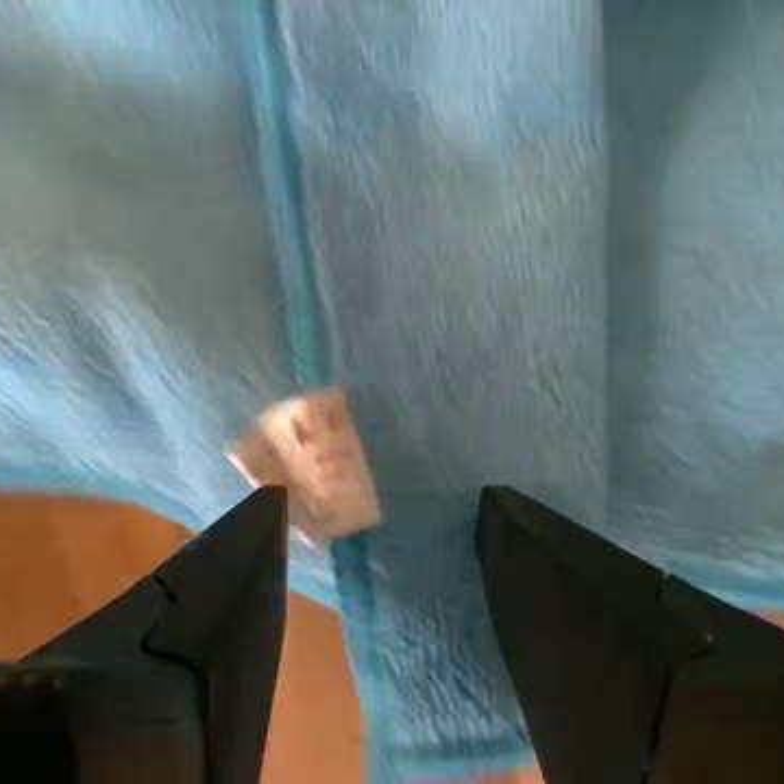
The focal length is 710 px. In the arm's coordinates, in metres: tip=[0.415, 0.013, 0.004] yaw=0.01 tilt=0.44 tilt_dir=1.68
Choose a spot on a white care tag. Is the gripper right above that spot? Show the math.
White care tag: at (297, 454)
Going straight down, the gripper lands at: (392, 515)
Offset right in the picture ≈ -0.017 m
Offset up in the picture ≈ 0.010 m
Picture right, in the arm's axes = (cos(yaw), sin(yaw)) = (cos(0.01), sin(0.01)) = (1.000, 0.010)
Picture up, in the arm's axes = (-sin(yaw), cos(yaw)) = (-0.010, 1.000)
Move = offset right × picture right + offset up × picture up = -0.017 × (1.000, 0.010) + 0.010 × (-0.010, 1.000) = (-0.017, 0.010) m
Goal = tip + move = (0.415, 0.013) + (-0.017, 0.010) = (0.398, 0.023) m
Distance to move = √((-0.017)² + 0.010²) = 0.01972 m
Lined up (within 0.02 m)? 0.01972 < 0.02, so yes
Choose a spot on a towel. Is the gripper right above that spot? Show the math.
Towel: at (166, 210)
Going straight down, the gripper lands at: (392, 515)
Offset right in the picture ≈ -0.040 m
Offset up in the picture ≈ 0.054 m
Picture right, in the arm's axes = (cos(yaw), sin(yaw)) = (cos(0.01), sin(0.01)) = (1.000, 0.010)
Picture up, in the arm's axes = (-sin(yaw), cos(yaw)) = (-0.010, 1.000)
Move = offset right × picture right + offset up × picture up = -0.040 × (1.000, 0.010) + 0.054 × (-0.010, 1.000) = (-0.041, 0.054) m
Goal = tip + move = (0.415, 0.013) + (-0.041, 0.054) = (0.374, 0.067) m
Distance to move = √((-0.041)² + 0.054²) = 0.068 m
Lined up (within 0.02 m)? 0.068 ≥ 0.02, so no
